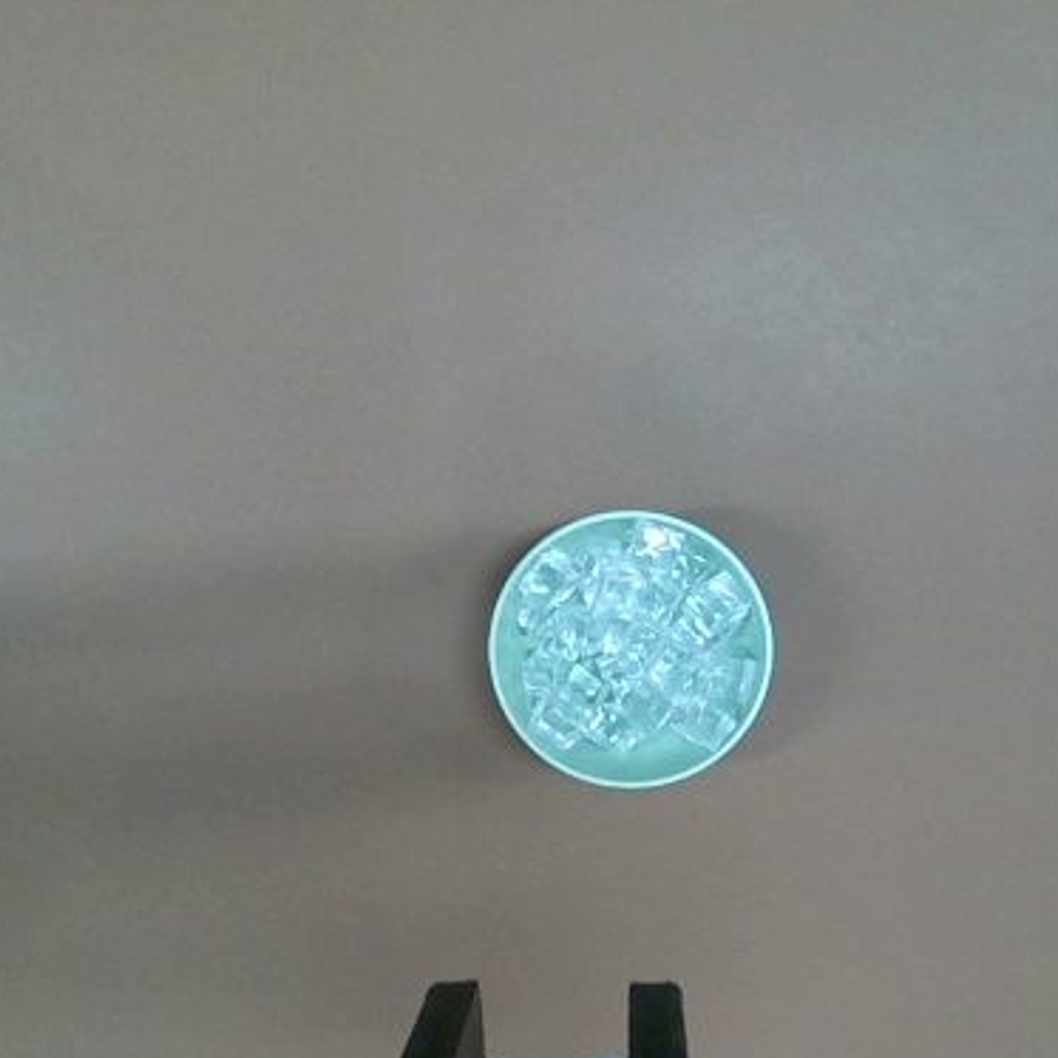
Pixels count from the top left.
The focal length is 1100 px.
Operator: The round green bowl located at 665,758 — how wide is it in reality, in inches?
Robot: 5
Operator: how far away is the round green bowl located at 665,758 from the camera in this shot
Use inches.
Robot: 21
